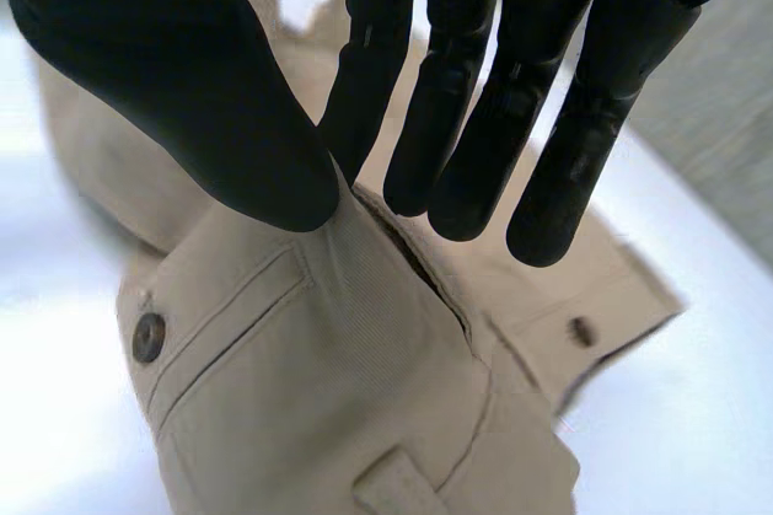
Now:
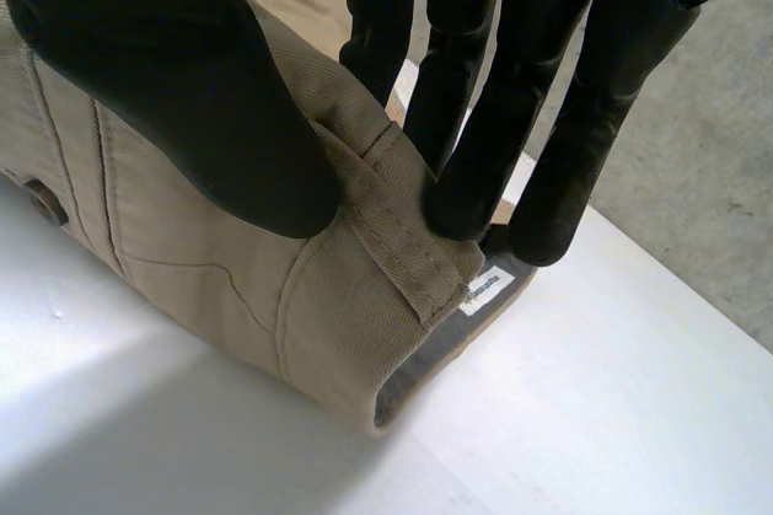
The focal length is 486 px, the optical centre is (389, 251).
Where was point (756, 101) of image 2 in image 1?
out of view
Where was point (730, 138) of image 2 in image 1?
out of view
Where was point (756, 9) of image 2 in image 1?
out of view
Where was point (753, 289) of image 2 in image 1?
out of view
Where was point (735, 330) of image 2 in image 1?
out of view
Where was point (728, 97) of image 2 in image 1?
out of view
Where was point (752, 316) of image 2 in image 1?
out of view
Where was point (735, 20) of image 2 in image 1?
out of view
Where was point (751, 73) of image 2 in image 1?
out of view
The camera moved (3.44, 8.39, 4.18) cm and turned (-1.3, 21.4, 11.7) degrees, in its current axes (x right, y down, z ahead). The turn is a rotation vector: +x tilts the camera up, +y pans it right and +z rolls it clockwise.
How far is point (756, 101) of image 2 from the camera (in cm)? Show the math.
Match in image 1: out of view, so can't triangulate
Depth ≈ 54.3 cm
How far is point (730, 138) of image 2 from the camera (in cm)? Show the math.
Match in image 1: out of view, so can't triangulate
Depth ≈ 56.5 cm
